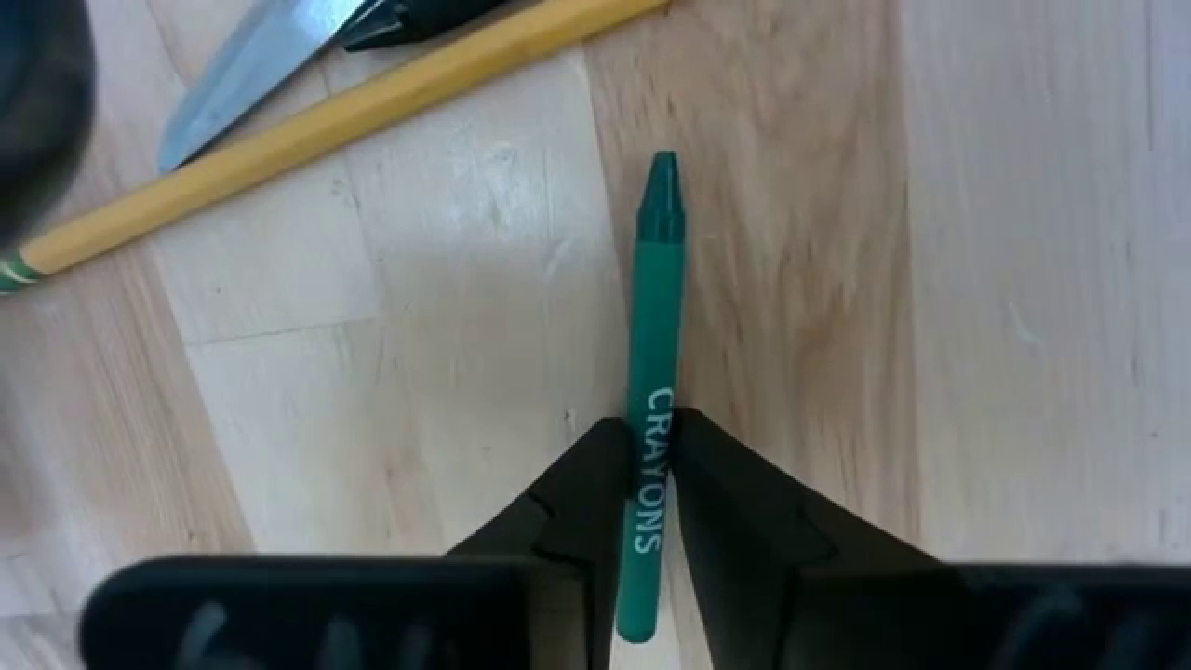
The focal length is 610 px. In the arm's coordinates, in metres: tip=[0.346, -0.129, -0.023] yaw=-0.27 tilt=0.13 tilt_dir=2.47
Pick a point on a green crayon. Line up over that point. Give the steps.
Green crayon: pixel (654, 319)
Going straight down, the gripper lands at: (656, 446)
Offset right in the picture ≈ 0.000 m
Offset up in the picture ≈ 0.029 m
Picture right, in the arm's axes = (cos(yaw), sin(yaw)) = (cos(-0.27), sin(-0.27)) = (0.964, -0.267)
Picture up, in the arm's axes = (-sin(yaw), cos(yaw)) = (0.267, 0.964)
Move = offset right × picture right + offset up × picture up = 0.000 × (0.964, -0.267) + 0.029 × (0.267, 0.964) = (0.008, 0.028) m
Goal = tip + move = (0.346, -0.129) + (0.008, 0.028) = (0.354, -0.101) m
Length of the move = √(0.008² + 0.028²) = 0.029 m
Lined up to begin with (within 0.02 m)? 0.029 ≥ 0.02, so no
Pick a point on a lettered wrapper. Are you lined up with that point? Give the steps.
Lettered wrapper: pixel (650, 419)
Going straight down, the gripper lands at: (656, 446)
Offset right in the picture ≈ 0.000 m
Offset up in the picture ≈ 0.015 m
Picture right, in the arm's axes = (cos(yaw), sin(yaw)) = (cos(-0.27), sin(-0.27)) = (0.964, -0.267)
Picture up, in the arm's axes = (-sin(yaw), cos(yaw)) = (0.267, 0.964)
Move = offset right × picture right + offset up × picture up = 0.000 × (0.964, -0.267) + 0.015 × (0.267, 0.964) = (0.004, 0.014) m
Goal = tip + move = (0.346, -0.129) + (0.004, 0.014) = (0.350, -0.115) m
Length of the move = √(0.004² + 0.014²) = 0.015 m
Lined up (within 0.02 m)? 0.015 < 0.02, so yes
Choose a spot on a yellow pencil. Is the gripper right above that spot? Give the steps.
Yellow pencil: pixel (335, 121)
Going straight down, the gripper lands at: (656, 446)
Offset right in the picture ≈ -0.042 m
Offset up in the picture ≈ 0.056 m
Picture right, in the arm's axes = (cos(yaw), sin(yaw)) = (cos(-0.27), sin(-0.27)) = (0.964, -0.267)
Picture up, in the arm's axes = (-sin(yaw), cos(yaw)) = (0.267, 0.964)
Move = offset right × picture right + offset up × picture up = -0.042 × (0.964, -0.267) + 0.056 × (0.267, 0.964) = (-0.026, 0.065) m
Goal = tip + move = (0.346, -0.129) + (-0.026, 0.065) = (0.320, -0.064) m
Length of the move = √((-0.026)² + 0.065²) = 0.070 m
Lined up (within 0.02 m)? 0.070 ≥ 0.02, so no
